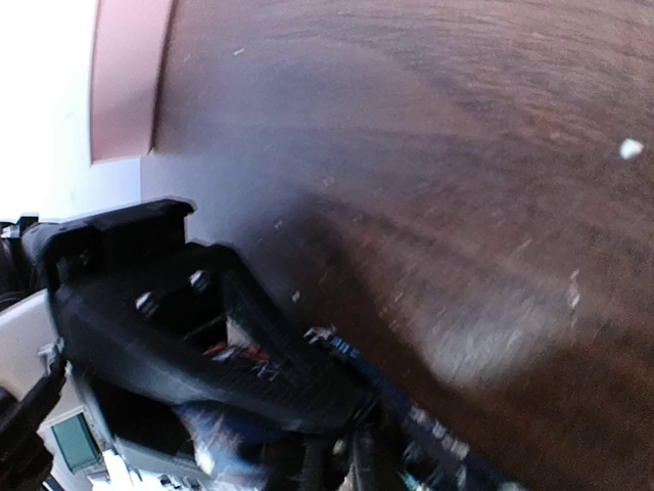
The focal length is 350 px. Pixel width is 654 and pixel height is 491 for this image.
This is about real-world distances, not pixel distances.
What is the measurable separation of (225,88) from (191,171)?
0.087 meters

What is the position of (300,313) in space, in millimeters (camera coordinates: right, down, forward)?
(-11, 25, 123)

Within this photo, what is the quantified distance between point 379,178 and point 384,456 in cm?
6.5

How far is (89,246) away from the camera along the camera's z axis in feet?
0.302

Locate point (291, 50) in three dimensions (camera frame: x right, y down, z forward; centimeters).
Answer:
(-1.4, -6.7, 10.7)

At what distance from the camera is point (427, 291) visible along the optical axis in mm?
75

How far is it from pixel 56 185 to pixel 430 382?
73.4cm

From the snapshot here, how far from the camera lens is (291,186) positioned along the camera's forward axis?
117 mm

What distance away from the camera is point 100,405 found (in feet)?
0.288

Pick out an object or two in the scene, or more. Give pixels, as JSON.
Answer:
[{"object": "tie", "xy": [429, 430]}]

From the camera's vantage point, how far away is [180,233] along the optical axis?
0.406 ft

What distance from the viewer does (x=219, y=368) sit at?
7.8 centimetres

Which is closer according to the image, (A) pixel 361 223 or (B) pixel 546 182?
(B) pixel 546 182

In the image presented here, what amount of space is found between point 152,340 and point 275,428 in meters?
0.037

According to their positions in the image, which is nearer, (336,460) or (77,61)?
(336,460)

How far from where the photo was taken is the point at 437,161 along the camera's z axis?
2.68 inches

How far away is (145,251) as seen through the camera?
0.348 feet

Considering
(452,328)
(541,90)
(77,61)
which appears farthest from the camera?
(77,61)
